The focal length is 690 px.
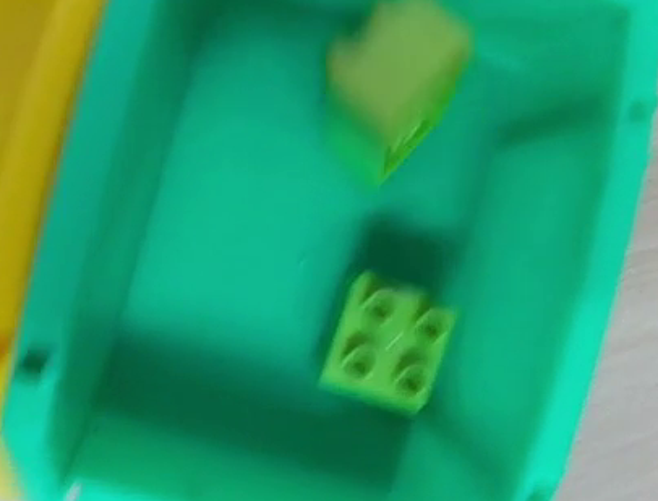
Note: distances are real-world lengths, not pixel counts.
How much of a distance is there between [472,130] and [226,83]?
0.078 meters

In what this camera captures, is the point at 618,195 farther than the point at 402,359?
No

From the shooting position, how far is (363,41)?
15.3 cm

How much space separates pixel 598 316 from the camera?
0.141m

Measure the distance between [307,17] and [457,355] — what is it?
11.3 centimetres

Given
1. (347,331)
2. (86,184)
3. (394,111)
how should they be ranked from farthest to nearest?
(347,331) → (394,111) → (86,184)

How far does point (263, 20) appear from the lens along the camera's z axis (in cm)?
20.3

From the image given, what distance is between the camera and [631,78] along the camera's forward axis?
141 mm

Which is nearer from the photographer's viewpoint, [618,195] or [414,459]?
[618,195]

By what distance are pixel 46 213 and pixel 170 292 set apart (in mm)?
81

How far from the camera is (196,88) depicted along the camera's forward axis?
20.1cm

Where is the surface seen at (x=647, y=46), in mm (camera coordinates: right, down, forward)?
(76, -49, 140)

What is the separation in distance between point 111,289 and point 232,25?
0.091 meters

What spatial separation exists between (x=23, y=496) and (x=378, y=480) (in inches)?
4.39

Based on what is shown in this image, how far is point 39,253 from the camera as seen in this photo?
0.124m

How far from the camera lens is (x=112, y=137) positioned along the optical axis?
0.125 meters

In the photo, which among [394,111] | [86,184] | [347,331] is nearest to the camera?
[86,184]

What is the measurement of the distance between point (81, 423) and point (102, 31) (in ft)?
0.339

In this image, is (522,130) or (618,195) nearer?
(618,195)

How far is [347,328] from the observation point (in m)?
0.191

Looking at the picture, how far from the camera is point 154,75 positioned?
0.145 metres

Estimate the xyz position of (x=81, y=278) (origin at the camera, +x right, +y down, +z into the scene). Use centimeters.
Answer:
(-4.8, 0.5, 12.8)

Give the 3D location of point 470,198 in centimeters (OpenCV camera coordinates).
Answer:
(4.5, -1.7, 21.3)
